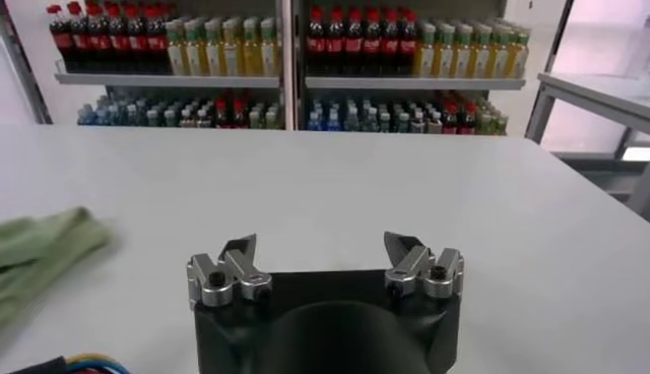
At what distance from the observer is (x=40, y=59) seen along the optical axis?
1.855 metres

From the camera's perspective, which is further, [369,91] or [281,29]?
[369,91]

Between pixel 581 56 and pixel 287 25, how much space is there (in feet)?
5.585

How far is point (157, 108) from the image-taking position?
1435 mm

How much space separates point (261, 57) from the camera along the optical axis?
1.303m

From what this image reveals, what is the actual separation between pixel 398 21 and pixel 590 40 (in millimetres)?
1274

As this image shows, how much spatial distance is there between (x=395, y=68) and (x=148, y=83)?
0.980m

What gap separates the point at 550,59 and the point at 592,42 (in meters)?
0.946

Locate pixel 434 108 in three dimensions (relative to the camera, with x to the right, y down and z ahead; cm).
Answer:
(46.0, -34.9, 144.6)

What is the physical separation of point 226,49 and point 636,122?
4.243 feet

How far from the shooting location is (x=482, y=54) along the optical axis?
127.9 cm

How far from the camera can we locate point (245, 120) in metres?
1.408

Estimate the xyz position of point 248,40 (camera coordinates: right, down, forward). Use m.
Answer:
(-0.311, -0.574, 1.283)

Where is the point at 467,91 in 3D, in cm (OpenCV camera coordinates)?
(65.2, -45.1, 155.2)

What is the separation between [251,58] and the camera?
1306 mm

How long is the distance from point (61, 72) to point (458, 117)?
1604mm

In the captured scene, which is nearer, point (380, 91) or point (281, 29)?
point (281, 29)

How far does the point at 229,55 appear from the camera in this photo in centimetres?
128.8

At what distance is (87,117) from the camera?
1.383 m

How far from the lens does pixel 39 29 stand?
1790 millimetres
